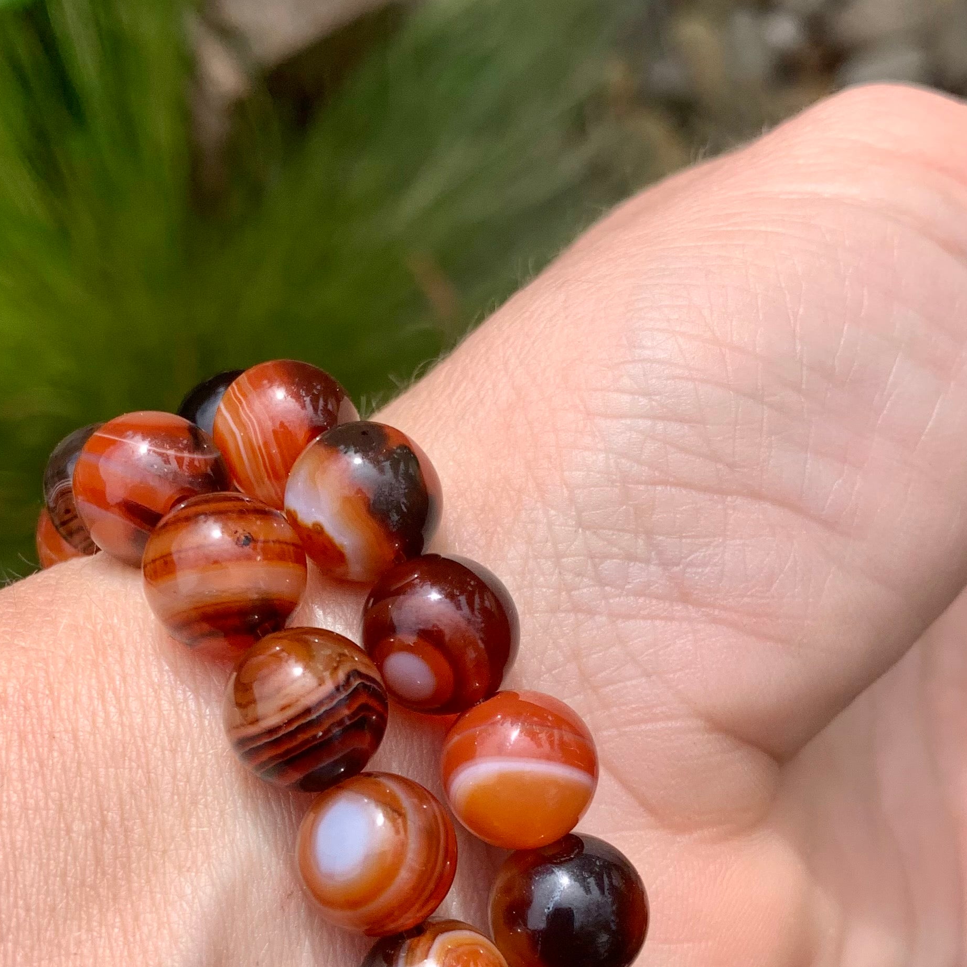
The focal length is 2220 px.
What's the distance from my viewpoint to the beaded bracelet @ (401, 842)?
16.3 cm

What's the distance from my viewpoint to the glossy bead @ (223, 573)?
16.6 cm

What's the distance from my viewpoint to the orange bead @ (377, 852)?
16.3 cm

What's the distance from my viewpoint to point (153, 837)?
17.5 cm

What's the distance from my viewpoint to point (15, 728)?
17.4 cm

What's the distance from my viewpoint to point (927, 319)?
19.2 cm

